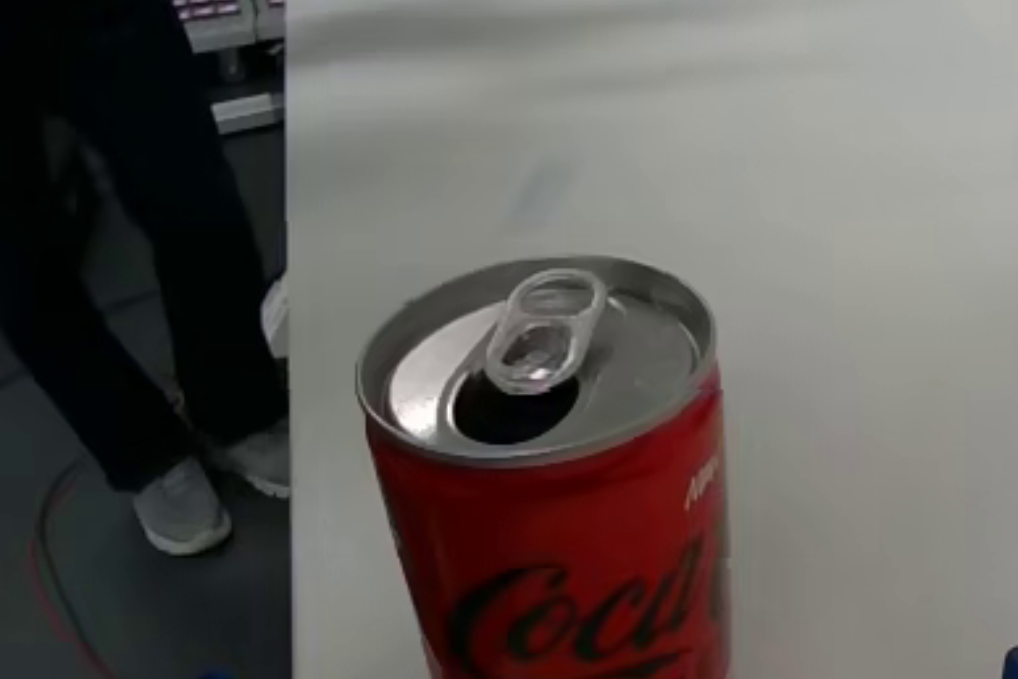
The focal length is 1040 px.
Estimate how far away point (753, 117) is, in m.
0.496
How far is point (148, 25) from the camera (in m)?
1.187
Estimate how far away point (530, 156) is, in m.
0.479
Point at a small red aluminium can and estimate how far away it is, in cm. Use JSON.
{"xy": [569, 577], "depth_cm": 14.0}
